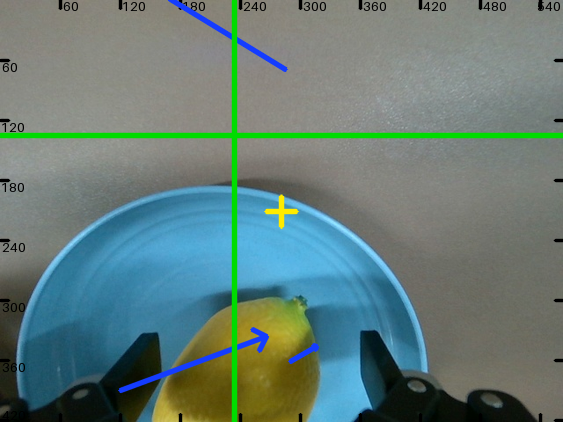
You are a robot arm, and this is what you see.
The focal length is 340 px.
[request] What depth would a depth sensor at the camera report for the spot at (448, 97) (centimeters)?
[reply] Approximately 16.5 cm.
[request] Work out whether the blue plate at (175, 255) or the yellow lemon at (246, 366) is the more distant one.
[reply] The blue plate.
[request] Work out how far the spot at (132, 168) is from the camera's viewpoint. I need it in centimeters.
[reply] Approximately 17.4 cm.
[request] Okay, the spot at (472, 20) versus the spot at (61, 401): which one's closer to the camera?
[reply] The spot at (61, 401).
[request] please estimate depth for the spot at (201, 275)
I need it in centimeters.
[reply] Approximately 17.8 cm.
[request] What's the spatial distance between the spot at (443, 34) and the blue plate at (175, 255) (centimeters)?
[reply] Approximately 17.0 cm.
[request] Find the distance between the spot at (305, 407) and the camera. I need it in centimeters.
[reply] Approximately 14.1 cm.
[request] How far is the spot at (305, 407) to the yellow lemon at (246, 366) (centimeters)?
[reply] Approximately 3.3 cm.
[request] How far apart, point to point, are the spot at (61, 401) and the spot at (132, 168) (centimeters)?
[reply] Approximately 10.9 cm.
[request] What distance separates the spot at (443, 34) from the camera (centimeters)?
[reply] Approximately 16.0 cm.
